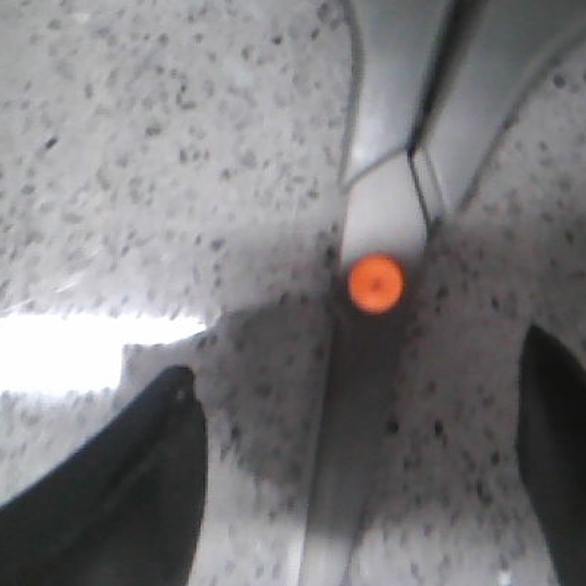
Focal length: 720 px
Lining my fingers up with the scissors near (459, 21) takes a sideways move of 16 mm right.
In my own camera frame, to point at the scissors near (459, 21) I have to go up.
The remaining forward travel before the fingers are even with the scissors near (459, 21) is 35 mm.
